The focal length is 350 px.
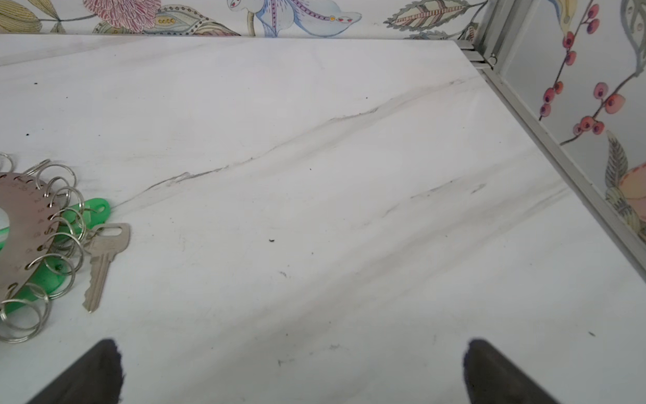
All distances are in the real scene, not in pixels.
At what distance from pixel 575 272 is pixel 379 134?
155 mm

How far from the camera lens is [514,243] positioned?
0.796 ft

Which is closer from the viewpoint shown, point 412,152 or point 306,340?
point 306,340

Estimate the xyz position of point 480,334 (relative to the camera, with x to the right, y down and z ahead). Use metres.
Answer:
(0.081, 0.063, 0.201)

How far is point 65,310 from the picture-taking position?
181 mm

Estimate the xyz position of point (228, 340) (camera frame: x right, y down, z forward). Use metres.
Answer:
(-0.050, 0.065, 0.182)

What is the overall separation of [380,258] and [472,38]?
369 mm

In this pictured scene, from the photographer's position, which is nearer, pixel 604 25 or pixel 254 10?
pixel 604 25

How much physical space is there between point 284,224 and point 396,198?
0.271ft

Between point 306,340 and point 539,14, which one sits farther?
point 539,14

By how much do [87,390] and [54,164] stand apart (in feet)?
0.734

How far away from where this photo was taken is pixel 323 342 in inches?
7.40

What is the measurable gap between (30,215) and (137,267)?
0.248ft

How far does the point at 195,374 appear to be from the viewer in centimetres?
17.1

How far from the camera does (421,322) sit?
0.202 meters

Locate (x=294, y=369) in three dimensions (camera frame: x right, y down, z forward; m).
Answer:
(-0.016, 0.075, 0.179)

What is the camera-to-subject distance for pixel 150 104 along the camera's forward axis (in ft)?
0.965

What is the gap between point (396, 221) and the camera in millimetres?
243

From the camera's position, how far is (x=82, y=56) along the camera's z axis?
0.332 m

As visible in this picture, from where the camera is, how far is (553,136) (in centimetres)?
39.7

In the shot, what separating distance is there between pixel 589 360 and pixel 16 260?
0.304 metres

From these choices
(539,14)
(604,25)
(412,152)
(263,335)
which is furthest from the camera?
(539,14)

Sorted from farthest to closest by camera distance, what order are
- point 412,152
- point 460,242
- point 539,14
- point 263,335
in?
point 539,14 → point 412,152 → point 460,242 → point 263,335
